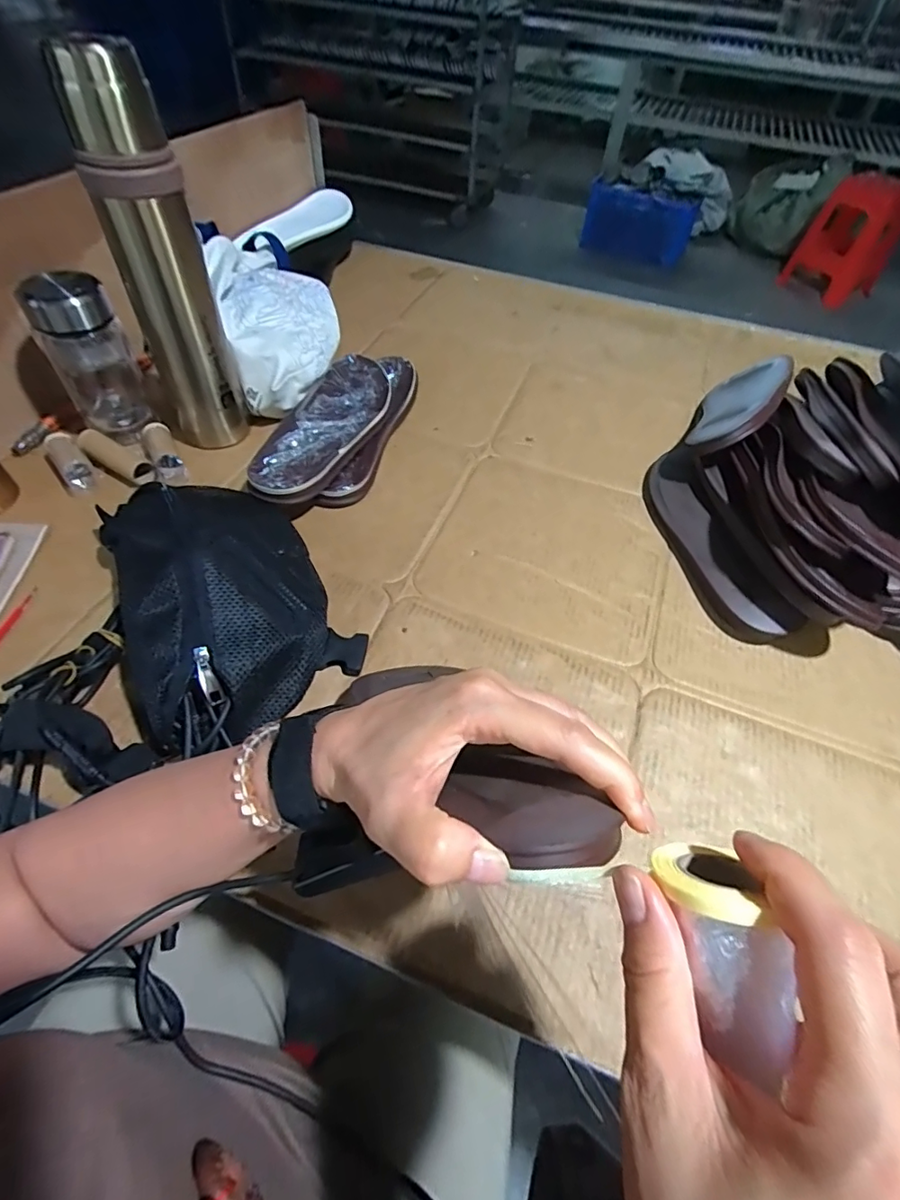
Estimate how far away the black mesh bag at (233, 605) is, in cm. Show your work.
Opposite edges: (140, 487), (273, 721)
Physical size ≈ 22.8 cm
Apparent size = √((273 − 140)² + (721 − 487)²) = 269 px
Focal length ≈ 510 px
Depth = focal length × physical size / apparent size = 510 × 22.8 / 269 = 43.2 cm
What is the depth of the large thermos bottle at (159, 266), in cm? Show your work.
Opposite edges: (77, 34), (233, 446)
Physical size ≈ 42.8 cm
Apparent size = √((233 − 77)² + (446 − 34)²) = 441 px
Depth = focal length × physical size / apparent size = 510 × 42.8 / 441 = 49.5 cm
